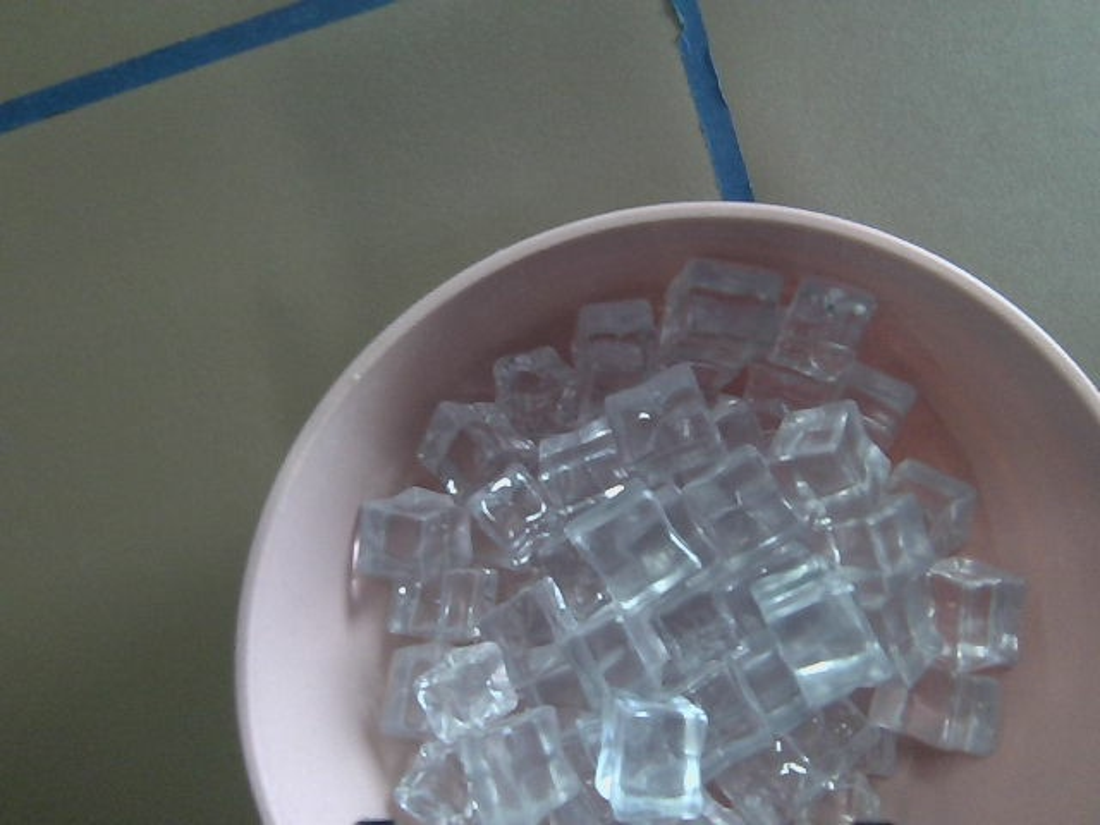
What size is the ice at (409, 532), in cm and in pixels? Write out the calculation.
True size ≈ 2.9 cm
Edge pixels: (358, 539), (467, 526)
Size in pixels = sqrt((467 - 358)^2 + (539 - 526)^2) = 110 px
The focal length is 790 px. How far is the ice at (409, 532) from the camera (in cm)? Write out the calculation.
Distance = focal length * true size / size in pixels = 790 * 2.9 / 110 = 20.8 cm
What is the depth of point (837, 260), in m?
0.178
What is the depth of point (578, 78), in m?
0.264
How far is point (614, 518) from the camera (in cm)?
20.0
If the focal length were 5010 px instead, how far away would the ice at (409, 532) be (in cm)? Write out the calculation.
Distance = focal length * true size / size in pixels = 5010 * 2.9 / 110 = 132.1 cm
